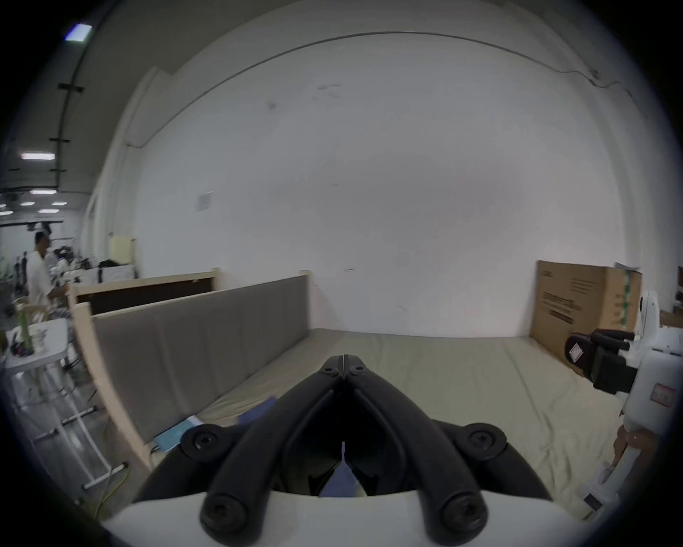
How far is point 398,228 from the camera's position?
113.1 cm

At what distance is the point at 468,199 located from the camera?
3.283 ft

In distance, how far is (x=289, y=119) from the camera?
4.054 ft

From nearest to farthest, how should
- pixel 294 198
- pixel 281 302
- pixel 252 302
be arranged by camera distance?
pixel 252 302 → pixel 281 302 → pixel 294 198

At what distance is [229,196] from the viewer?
4.673ft

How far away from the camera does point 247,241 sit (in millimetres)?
1406

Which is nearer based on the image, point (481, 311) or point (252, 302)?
point (252, 302)

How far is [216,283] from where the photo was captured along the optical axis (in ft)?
4.818

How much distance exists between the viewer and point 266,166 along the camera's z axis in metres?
1.316

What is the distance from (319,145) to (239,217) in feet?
2.623

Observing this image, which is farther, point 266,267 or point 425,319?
point 266,267

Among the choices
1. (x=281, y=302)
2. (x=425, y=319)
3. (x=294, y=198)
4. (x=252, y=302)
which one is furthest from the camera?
(x=294, y=198)

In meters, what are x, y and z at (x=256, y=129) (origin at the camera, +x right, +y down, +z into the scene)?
(-0.711, -1.209, 1.315)

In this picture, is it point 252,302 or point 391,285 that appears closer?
point 252,302

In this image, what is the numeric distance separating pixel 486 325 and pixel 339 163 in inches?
54.57

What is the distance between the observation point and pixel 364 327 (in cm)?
123.5

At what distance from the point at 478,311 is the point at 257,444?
1.326m

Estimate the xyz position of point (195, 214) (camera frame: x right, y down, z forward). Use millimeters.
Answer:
(-1401, -576, 1553)

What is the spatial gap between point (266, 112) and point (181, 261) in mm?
1637

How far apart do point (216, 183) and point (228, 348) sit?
153.2 centimetres

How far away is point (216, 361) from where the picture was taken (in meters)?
0.547

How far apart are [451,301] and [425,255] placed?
12.41 inches

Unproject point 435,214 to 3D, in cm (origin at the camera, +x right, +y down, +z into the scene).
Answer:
(54.5, -34.6, 106.6)
